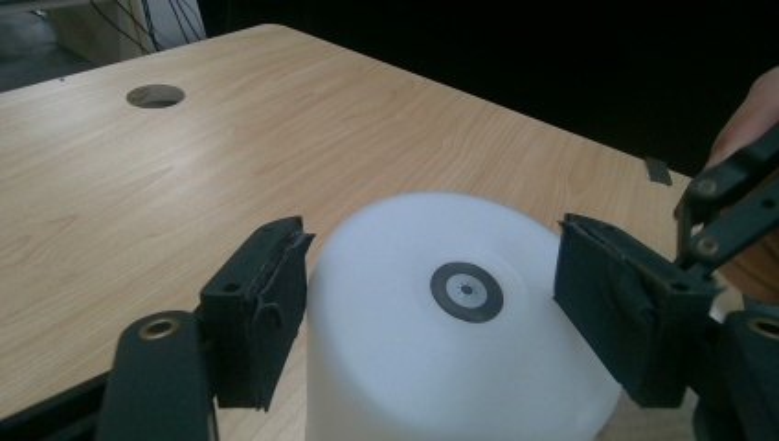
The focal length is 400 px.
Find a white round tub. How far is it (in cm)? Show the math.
Pixel: (451, 311)
Edges: (309, 316), (564, 316)
Span in the image = 564 − 309 = 255 px
Real span ≈ 5.6 cm
Depth = focal length × real span ÷ span in the image = 400 × 5.6 ÷ 255 = 8.8 cm
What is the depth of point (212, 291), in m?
0.065
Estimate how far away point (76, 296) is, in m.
0.216
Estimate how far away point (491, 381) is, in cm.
7.5
